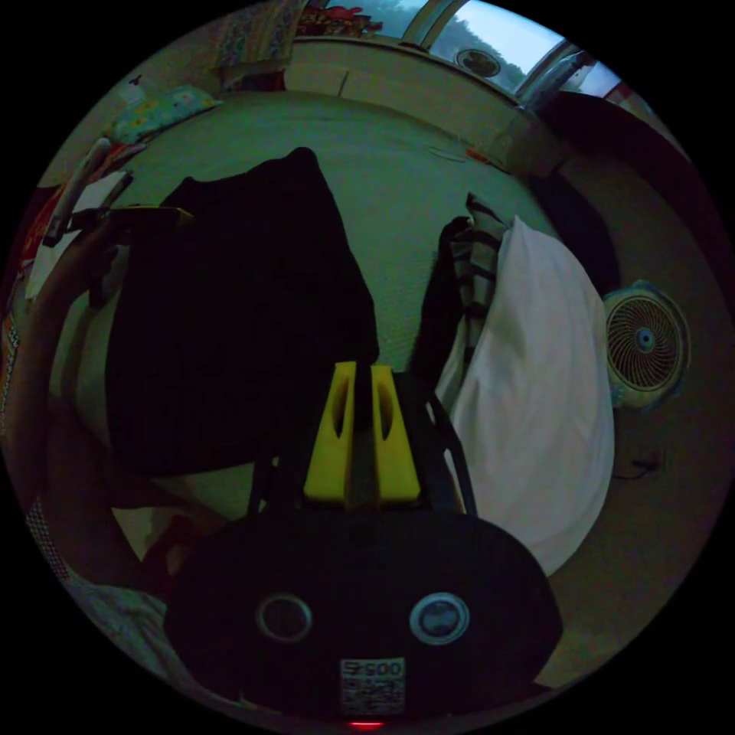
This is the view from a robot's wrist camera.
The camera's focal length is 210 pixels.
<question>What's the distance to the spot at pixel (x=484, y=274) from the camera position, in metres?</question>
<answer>Looks like 0.194m.</answer>
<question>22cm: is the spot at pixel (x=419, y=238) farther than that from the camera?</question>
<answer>yes</answer>
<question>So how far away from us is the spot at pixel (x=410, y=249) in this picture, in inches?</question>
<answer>Roughly 12.8in from the viewpoint.</answer>
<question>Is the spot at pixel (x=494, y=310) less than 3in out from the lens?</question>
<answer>no</answer>
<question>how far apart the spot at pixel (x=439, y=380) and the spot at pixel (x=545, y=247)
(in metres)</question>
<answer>My estimate is 0.215m.</answer>
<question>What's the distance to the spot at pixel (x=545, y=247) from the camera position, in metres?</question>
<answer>The spot at pixel (x=545, y=247) sits about 0.180m away.</answer>
